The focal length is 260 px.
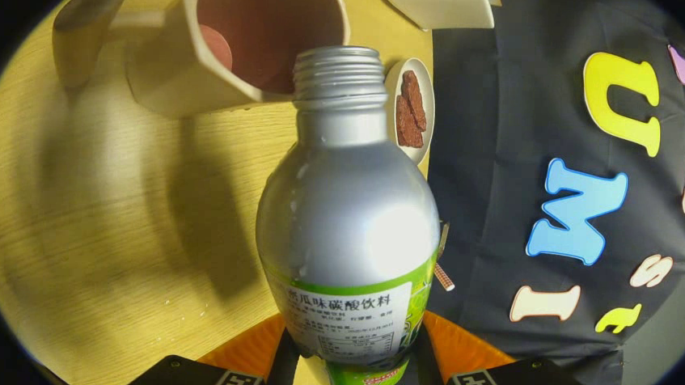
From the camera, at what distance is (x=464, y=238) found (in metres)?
0.693

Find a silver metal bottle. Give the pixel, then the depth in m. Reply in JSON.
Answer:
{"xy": [345, 222], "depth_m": 0.068}

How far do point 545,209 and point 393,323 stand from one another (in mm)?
712

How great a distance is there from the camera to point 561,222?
1.781 feet

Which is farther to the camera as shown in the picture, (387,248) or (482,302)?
(482,302)

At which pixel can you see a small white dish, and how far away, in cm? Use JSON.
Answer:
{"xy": [412, 108], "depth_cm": 44.9}

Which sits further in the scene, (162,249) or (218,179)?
(218,179)

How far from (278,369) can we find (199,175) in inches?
6.57

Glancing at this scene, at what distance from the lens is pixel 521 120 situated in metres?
0.545

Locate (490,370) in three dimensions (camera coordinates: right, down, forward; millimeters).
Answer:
(51, 72, 62)

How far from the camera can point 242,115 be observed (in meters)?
0.208

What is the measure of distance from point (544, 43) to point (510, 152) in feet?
1.279

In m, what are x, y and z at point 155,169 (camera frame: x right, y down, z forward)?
(-0.134, -0.021, 0.155)

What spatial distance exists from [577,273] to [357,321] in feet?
2.853

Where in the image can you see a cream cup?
(224, 60)

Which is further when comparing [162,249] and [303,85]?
[162,249]

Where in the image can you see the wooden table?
(103,213)

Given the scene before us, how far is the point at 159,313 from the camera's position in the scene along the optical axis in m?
0.160

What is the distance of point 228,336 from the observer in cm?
22.1

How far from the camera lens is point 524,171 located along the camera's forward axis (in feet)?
1.883

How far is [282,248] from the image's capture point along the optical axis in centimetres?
7.4
